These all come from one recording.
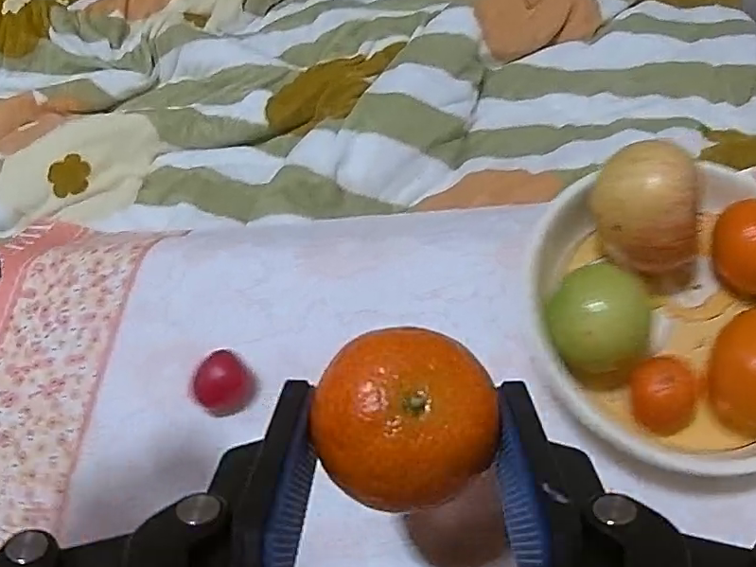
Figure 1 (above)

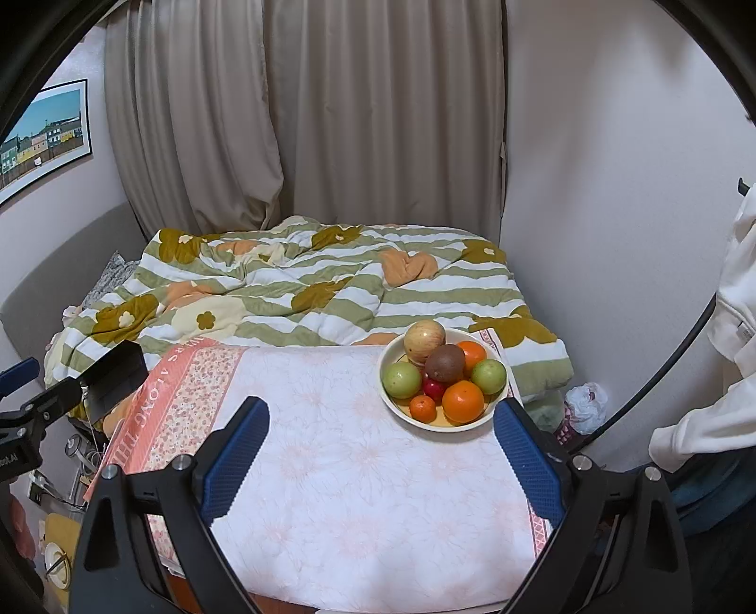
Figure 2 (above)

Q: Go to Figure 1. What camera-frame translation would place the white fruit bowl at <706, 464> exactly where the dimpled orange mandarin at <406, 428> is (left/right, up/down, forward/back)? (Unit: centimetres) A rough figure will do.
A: Left 13 cm, up 6 cm, back 12 cm.
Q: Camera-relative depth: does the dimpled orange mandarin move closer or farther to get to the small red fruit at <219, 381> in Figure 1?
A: Farther.
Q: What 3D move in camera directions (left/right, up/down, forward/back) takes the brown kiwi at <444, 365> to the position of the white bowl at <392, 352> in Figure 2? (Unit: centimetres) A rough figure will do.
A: Left 7 cm, up 1 cm, forward 8 cm.
